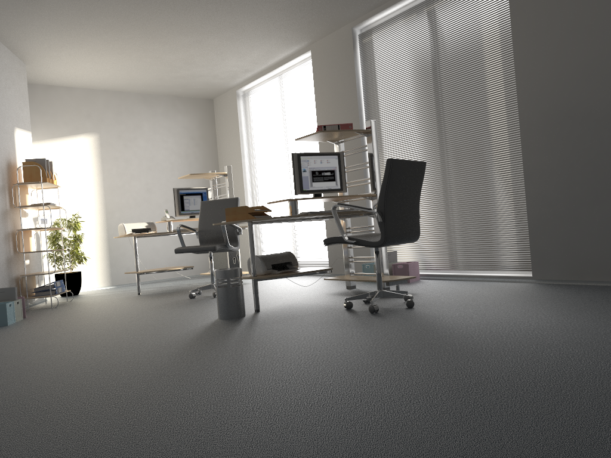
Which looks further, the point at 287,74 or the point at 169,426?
the point at 287,74

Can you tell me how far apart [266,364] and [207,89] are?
6.79 m

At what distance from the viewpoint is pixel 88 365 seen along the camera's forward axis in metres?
2.78

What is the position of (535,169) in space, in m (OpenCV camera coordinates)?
(1.94, -0.51, 4.47)

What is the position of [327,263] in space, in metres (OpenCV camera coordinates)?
(0.29, 0.45, 6.92)

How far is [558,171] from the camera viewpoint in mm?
4310

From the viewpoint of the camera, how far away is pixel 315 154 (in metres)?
4.77

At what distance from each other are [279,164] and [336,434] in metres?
6.56

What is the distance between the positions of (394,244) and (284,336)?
110cm

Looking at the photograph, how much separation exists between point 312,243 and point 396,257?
1774 mm

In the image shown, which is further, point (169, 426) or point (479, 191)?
point (479, 191)

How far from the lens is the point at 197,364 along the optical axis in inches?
102

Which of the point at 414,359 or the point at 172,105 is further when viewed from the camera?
the point at 172,105

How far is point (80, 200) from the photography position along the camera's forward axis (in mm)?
7735

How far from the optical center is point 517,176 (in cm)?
468

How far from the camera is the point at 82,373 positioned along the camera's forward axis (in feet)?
8.53

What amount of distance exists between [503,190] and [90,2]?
431cm

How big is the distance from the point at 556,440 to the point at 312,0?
5.07m

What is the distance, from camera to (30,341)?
3.68 meters

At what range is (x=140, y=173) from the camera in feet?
27.1

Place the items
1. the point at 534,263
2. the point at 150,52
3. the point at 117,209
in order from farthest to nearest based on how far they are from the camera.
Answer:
the point at 117,209, the point at 150,52, the point at 534,263

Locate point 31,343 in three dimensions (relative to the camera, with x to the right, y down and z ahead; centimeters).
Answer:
(-187, 78, 361)

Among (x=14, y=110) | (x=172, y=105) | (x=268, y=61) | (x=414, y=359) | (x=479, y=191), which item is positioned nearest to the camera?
(x=414, y=359)
